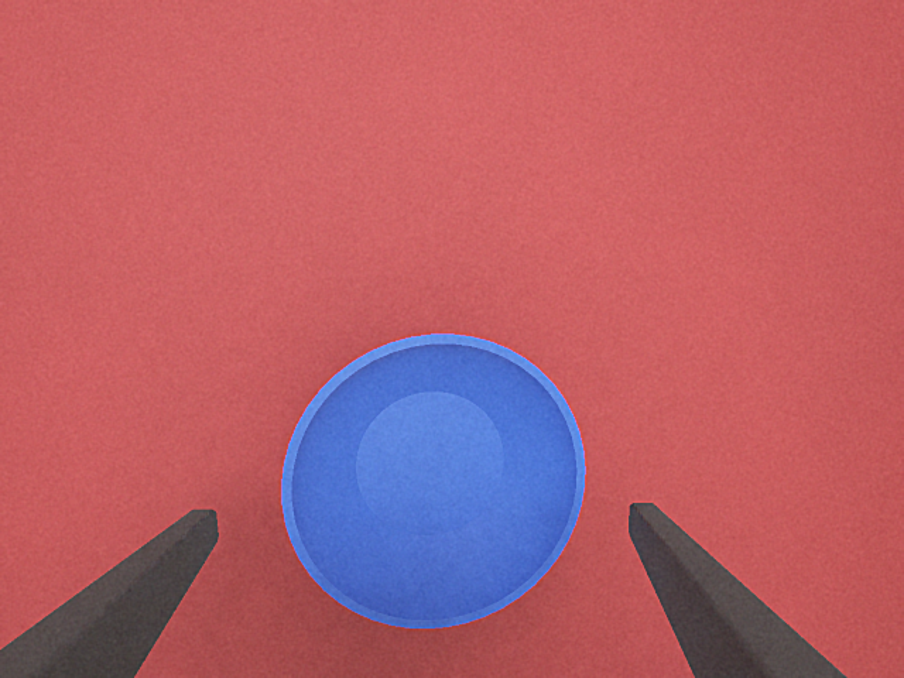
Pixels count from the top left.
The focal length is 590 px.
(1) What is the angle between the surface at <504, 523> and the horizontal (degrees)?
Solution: ~39°.
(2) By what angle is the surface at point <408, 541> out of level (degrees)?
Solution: ~35°.
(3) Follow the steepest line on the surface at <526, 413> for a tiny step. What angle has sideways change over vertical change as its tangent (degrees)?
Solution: ~48°.
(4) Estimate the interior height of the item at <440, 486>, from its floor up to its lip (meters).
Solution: ~0.02m.
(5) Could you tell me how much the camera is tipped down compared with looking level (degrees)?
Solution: ~77°.
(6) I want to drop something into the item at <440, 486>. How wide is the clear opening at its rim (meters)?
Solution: ~0.09m.
